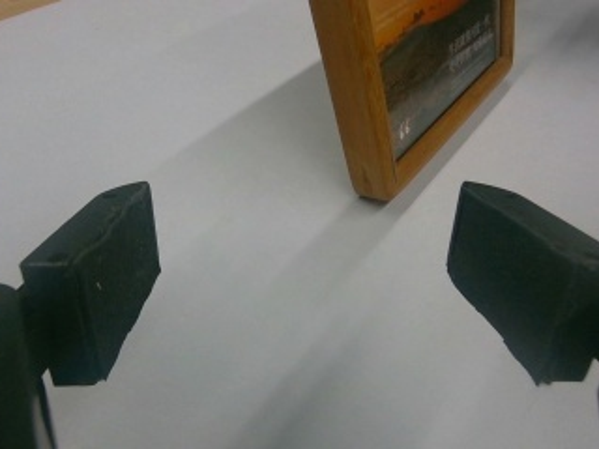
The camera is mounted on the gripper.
> Work out how far the point at (506, 124) is from the camera's viewpoint. Use mm. Number only.
263
> From this vantage point, how far off is the point at (276, 270)? Use mm. Number only.
179
> Ranking the point at (201, 412) and the point at (195, 124) by distance from the camera, which comes out farther?
point at (195, 124)
> Between the point at (133, 57) and the point at (167, 191), what's the distance? Use mm. Number only.
141
> From the camera, how far is the point at (133, 57)? Use mm. Number only.
285
> Say the depth of the point at (167, 191). Use mm. Number only.
204
